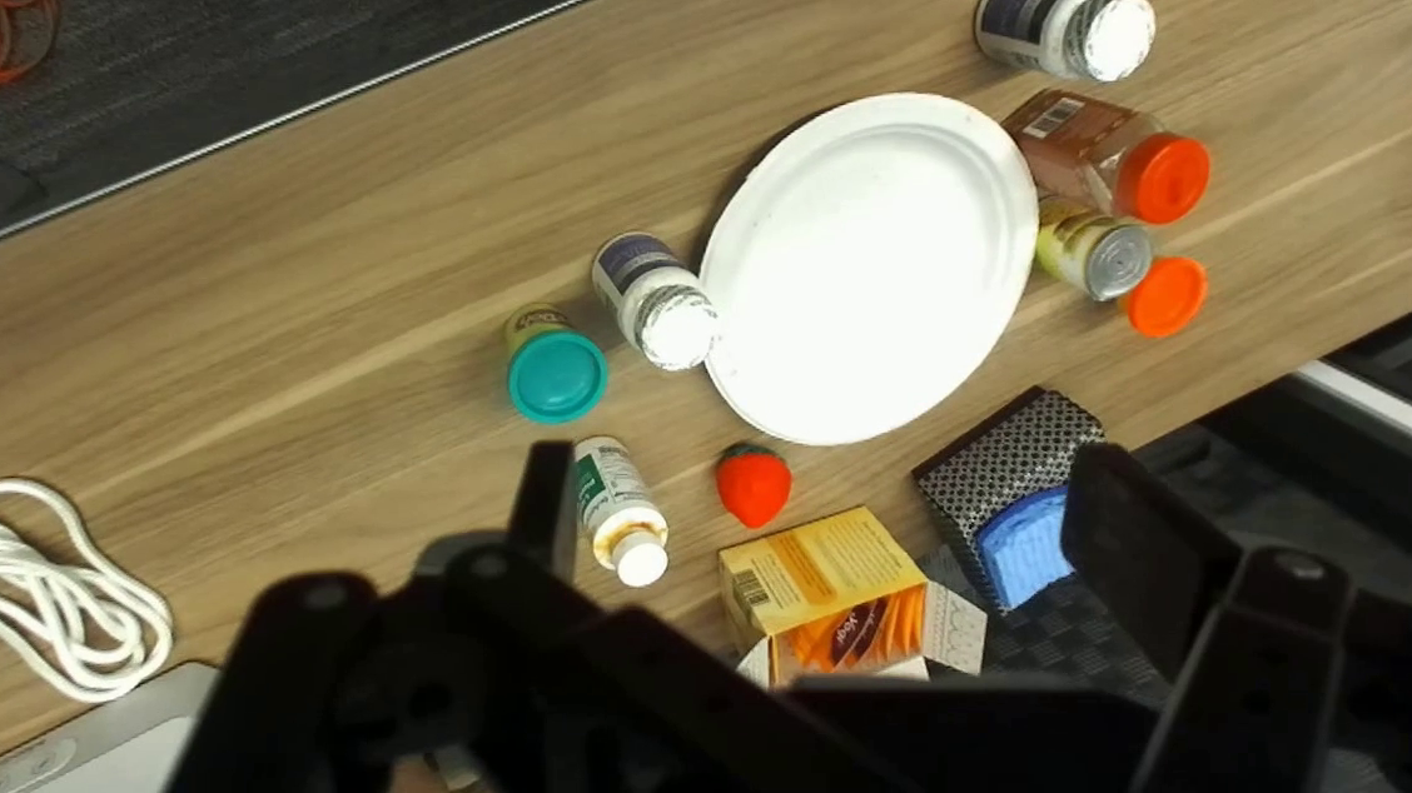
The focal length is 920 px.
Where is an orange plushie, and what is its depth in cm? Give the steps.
Pixel: (754, 484)
Opposite edges: (720, 456), (782, 507)
Span in pixels = √((782 - 720)² + (507 - 456)²) = 80 px
Real span ≈ 4.8 cm
Distance from the camera = focal length · real span / span in pixels = 920 · 4.8 / 80 = 55.2 cm
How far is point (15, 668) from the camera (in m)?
0.505
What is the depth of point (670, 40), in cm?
45.6
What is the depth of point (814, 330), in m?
0.554
